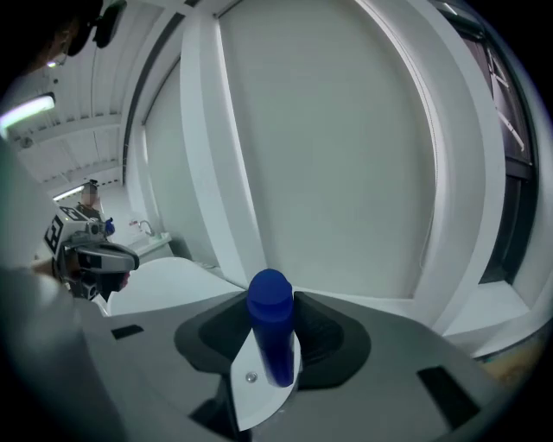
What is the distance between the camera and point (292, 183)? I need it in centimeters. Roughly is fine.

about 52 cm

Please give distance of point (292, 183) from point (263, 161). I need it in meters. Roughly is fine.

about 0.17 m

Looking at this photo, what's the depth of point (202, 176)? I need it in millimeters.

about 534 mm

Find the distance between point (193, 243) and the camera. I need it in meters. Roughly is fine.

about 1.15 m

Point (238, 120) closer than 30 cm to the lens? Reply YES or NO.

NO

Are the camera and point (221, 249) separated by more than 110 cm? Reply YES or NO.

NO

